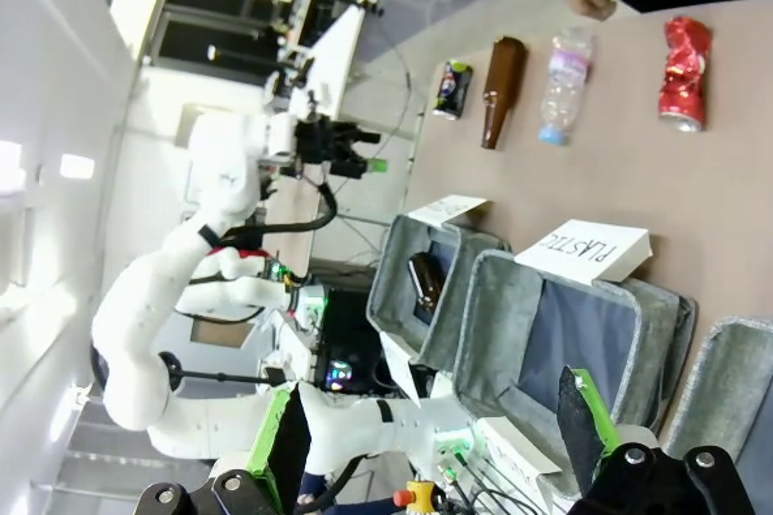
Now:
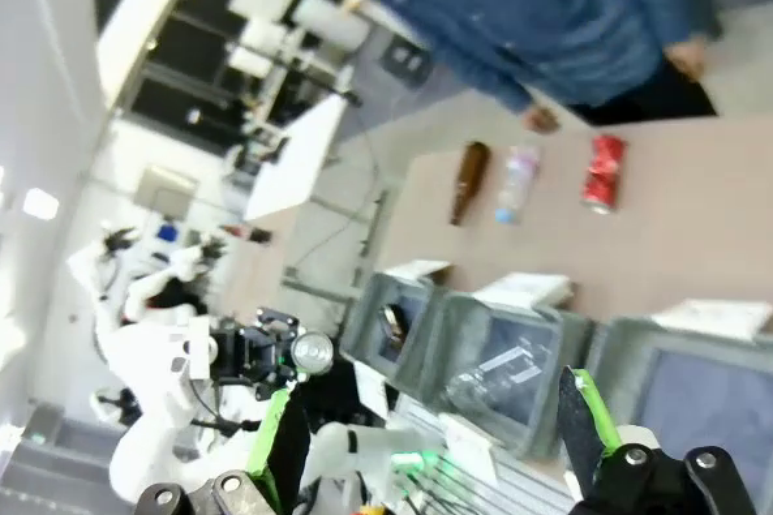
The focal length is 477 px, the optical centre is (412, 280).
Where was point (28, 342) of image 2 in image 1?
[83, 303]
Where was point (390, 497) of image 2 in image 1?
[436, 478]
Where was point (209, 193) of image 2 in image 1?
[252, 124]
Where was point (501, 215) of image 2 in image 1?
[547, 134]
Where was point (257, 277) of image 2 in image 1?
[294, 213]
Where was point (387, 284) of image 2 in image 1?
[415, 228]
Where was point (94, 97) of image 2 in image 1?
[115, 52]
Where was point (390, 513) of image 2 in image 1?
[439, 492]
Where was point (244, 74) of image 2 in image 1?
[273, 1]
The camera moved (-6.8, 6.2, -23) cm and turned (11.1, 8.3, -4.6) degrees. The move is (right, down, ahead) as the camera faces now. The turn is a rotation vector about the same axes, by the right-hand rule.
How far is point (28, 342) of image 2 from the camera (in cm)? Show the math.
Same point in image 1: (83, 303)
Lens distortion: too large to triangulate
Depth by eye ~ 410.9 cm
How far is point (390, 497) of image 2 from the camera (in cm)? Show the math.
Same point in image 1: (436, 478)
Lens distortion: too large to triangulate
Depth by eye ~ 111.6 cm
